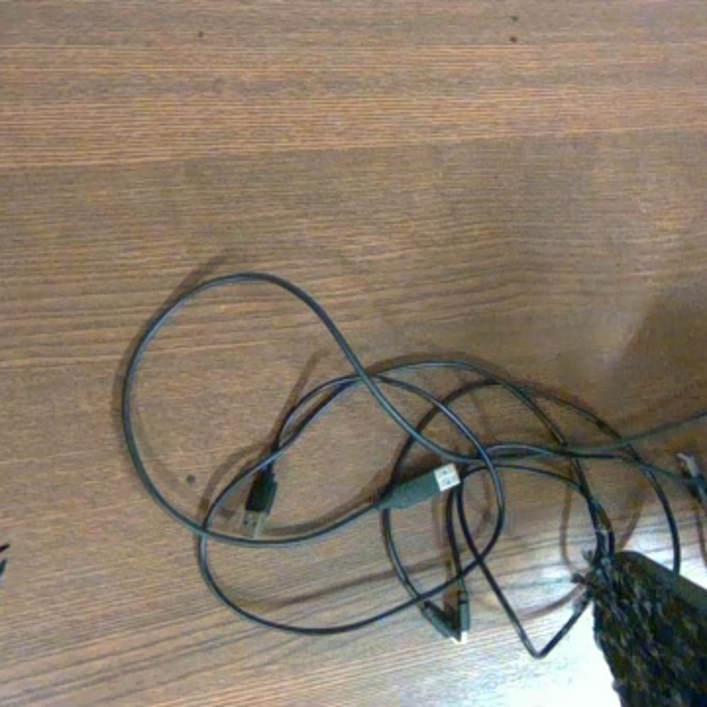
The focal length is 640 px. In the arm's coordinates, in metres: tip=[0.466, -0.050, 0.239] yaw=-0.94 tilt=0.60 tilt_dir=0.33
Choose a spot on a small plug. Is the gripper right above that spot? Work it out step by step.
Small plug: at (260, 499)
Going straight down, the gripper lands at: (210, 470)
Offset right in the image ≈ 0.026 m
Offset up in the image ≈ -0.015 m
Image right, in the arm's axes = (cos(yaw), sin(yaw)) = (cos(-0.94), sin(-0.94)) = (0.590, -0.808)
Image up, in the arm's axes = (-sin(yaw), cos(yaw)) = (0.808, 0.590)
Move = offset right * image right + offset up * image up = 0.026 * (0.590, -0.808) + (-0.015) * (0.808, 0.590) = (0.003, -0.030) m
Target = tip + move = (0.466, -0.050) + (0.003, -0.030) = (0.469, -0.080) m
Length of the move = sqrt(0.003^2 + (-0.030)^2) = 0.030 m
Lined up (within 0.02 m)? 0.030 >= 0.02, so no
